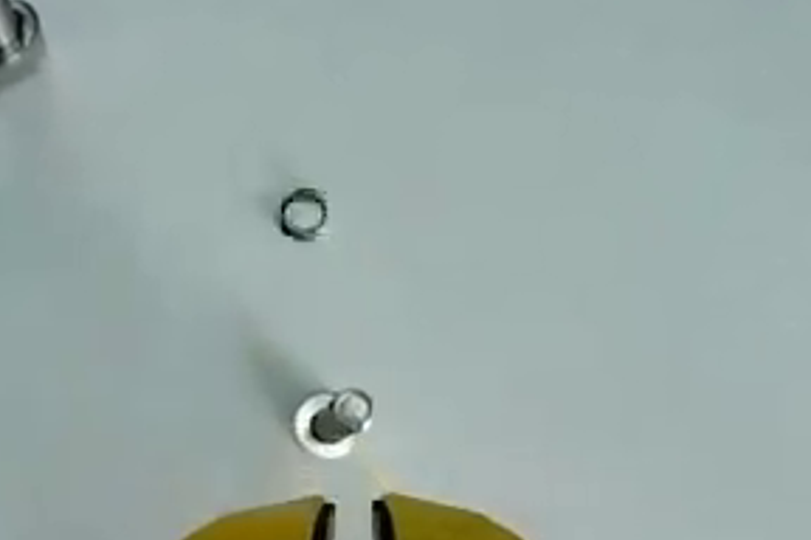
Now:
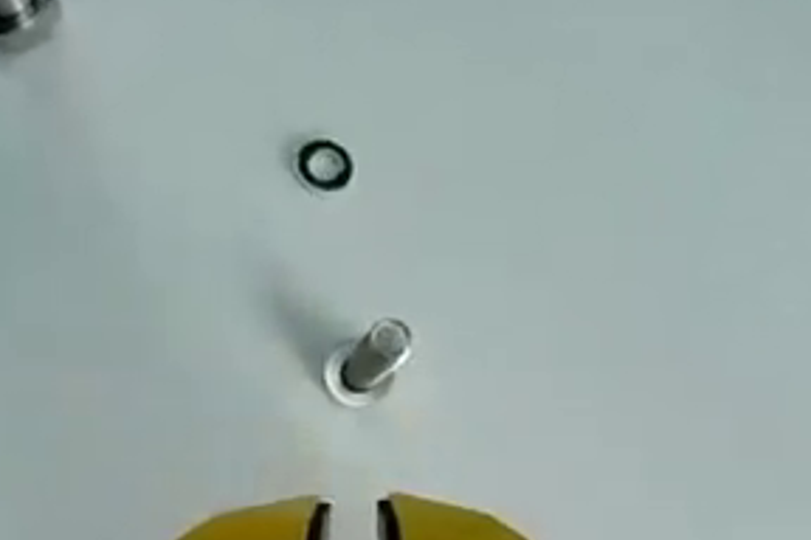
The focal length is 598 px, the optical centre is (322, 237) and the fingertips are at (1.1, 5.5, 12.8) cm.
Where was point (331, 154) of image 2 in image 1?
[311, 204]
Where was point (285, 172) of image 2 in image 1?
[265, 220]
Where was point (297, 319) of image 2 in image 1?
[269, 369]
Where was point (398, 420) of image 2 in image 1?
[368, 466]
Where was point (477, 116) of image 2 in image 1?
[459, 162]
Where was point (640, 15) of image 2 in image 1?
[629, 55]
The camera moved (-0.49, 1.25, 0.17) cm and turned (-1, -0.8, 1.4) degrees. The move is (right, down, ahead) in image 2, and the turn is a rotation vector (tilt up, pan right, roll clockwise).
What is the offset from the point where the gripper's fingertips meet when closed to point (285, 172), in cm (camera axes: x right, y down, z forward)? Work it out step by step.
Match in image 1: (265, 220)
Lens distortion: small
Corrected for the turn = (265, 220) rotated by (1, 0.8, -1.4) degrees = (273, 211)
Disparity in y = 211 - 172 = 39 px
Pixels from centre = 211 - 237 = -26 px
Depth = (focal length * move down - pixels from centre * move ahead) / disparity = (598 * 1.25 - (-26) * 0.17) / 39 = (747.5 - (-4.42)) / 39 = 751.92 / 39 = 19.3 cm
Right of the camera = (x - centre x) * depth / focal length = (285 - 322) * 19.3 / 598 = -1.2 cm
Down from the camera = (y - centre y) * depth / focal length = (172 - 237) * 19.3 / 598 = -2.1 cm
From the fingertips = (right, down, depth) - fingertips = (-1.2, -2.1, 19.3) - (1.1, 5.5, 12.8) = (-2.3, -7.6, 6.5) cm
Would the fingertips close on that exact spot? no
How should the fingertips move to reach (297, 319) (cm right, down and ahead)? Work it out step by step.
Match in image 1: (269, 369)
Lens distortion: small
Corrected for the turn = (269, 369) rotated by (1, 0.8, -1.4) degrees = (281, 359)
Disparity in y = 359 - 319 = 40 px
Pixels from centre = 359 - 237 = 122 px
Depth = (focal length * move down - pixels from centre * move ahead) / disparity = (598 * 1.25 - 122 * 0.17) / 40 = (747.5 - 20.74) / 40 = 726.76 / 40 = 18.2 cm
Right of the camera = (x - centre x) * depth / focal length = (297 - 322) * 18.2 / 598 = -0.8 cm
Down from the camera = (y - centre y) * depth / focal length = (319 - 237) * 18.2 / 598 = 2.5 cm
From the fingertips = (right, down, depth) - fingertips = (-0.8, 2.5, 18.2) - (1.1, 5.5, 12.8) = (-1.9, -3.0, 5.4) cm
Would the fingertips close on that exact spot? no
